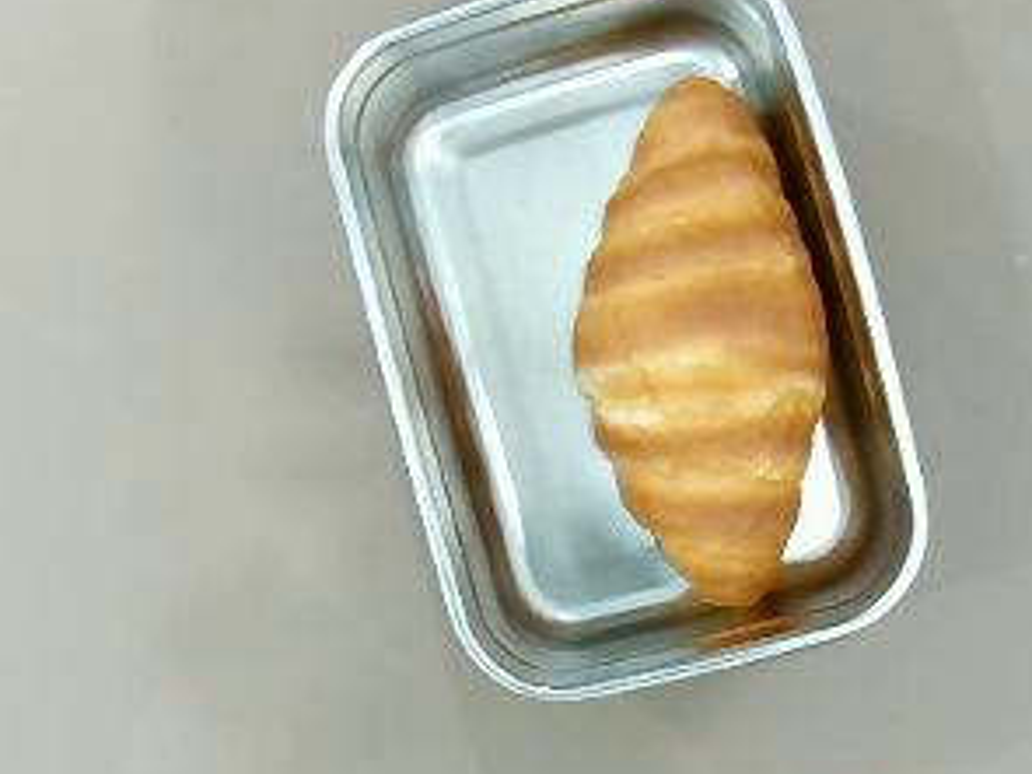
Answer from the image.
Q: Across the image, toward the croissant at (701,341), which way does the container at (481,127) need to go? Left or right?
A: right
Q: in the photo, does the croissant at (701,341) have to go down or up to get to the container at (481,127)?
A: up
